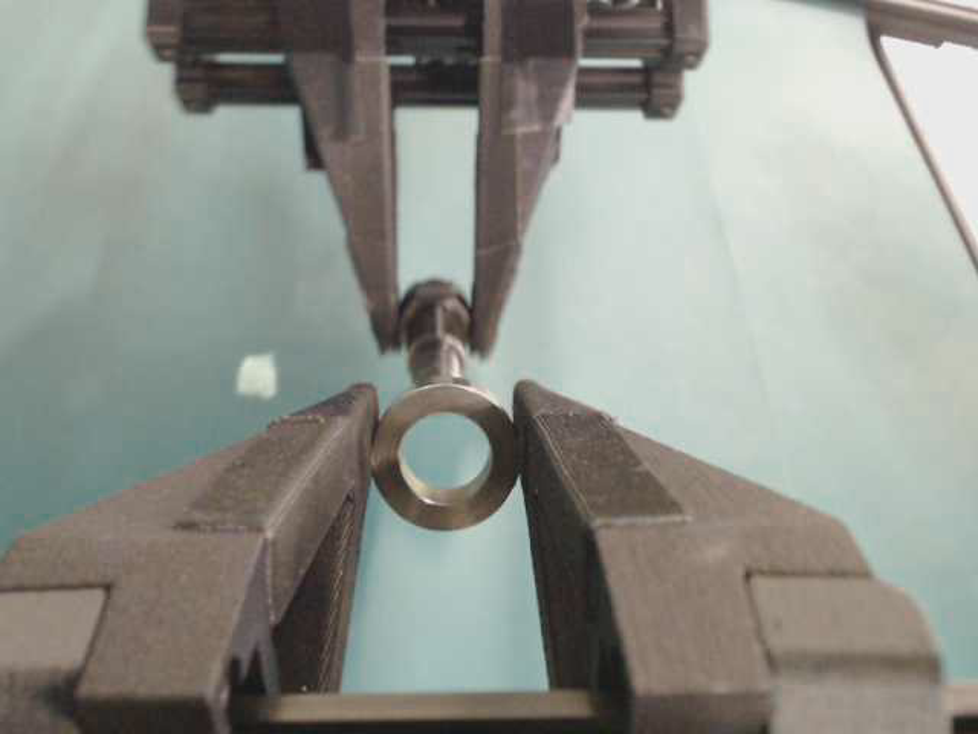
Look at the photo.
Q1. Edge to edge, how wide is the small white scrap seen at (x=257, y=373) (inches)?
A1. Around 0.5 inches.

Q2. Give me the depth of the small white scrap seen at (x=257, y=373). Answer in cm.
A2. Around 31.8 centimeters.

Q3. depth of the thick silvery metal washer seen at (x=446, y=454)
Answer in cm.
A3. Around 31.6 centimeters.

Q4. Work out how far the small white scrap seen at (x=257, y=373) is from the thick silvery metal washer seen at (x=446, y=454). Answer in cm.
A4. Around 6.7 centimeters.

